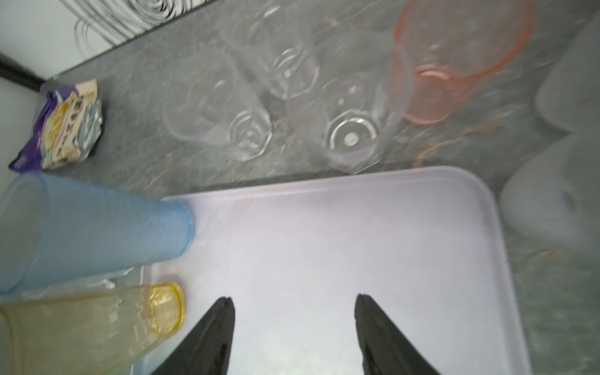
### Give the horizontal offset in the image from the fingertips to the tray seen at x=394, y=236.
9.2cm right

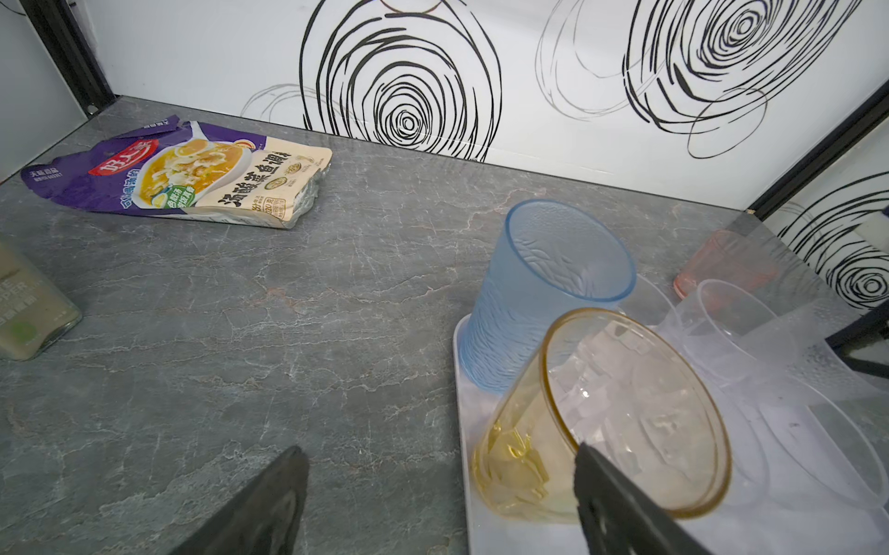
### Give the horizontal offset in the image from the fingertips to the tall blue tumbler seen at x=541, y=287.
5.3cm right

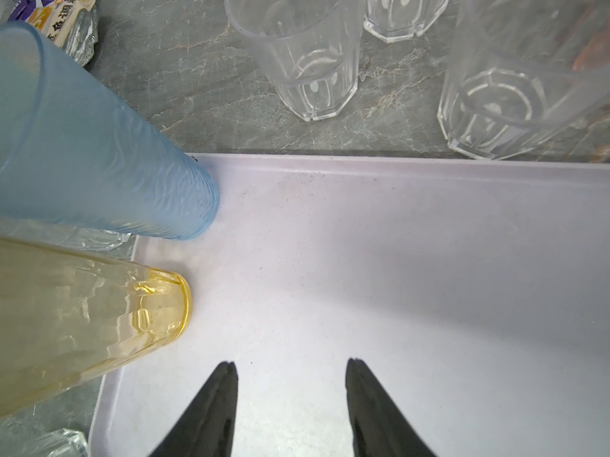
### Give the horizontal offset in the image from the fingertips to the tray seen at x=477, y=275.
11.8cm right

